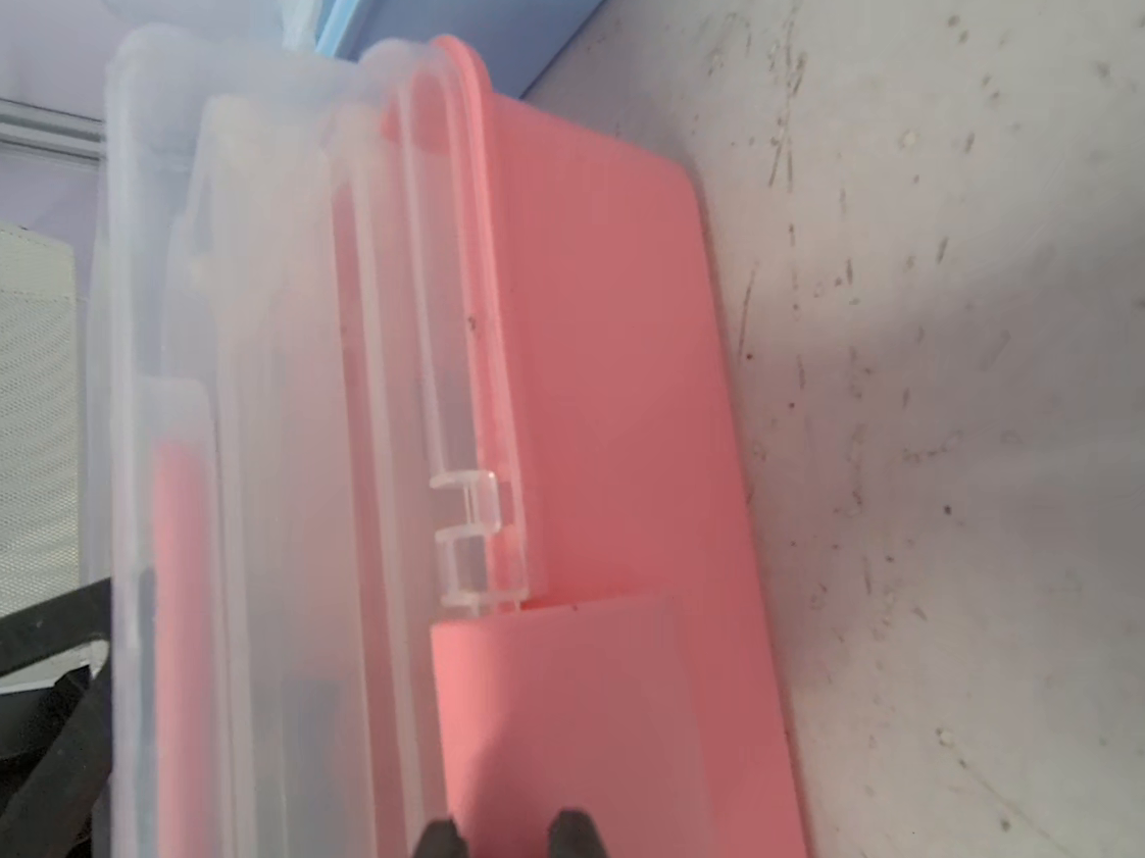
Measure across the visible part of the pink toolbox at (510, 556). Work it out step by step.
Physical size ≈ 12.6 cm
Edge pixels: (113, 564), (752, 552)
Apparent size = √((752 - 113)² + (564 - 552)²) = 639 px
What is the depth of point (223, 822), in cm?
10.5
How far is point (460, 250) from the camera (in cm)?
11.7
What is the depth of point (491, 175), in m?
0.119
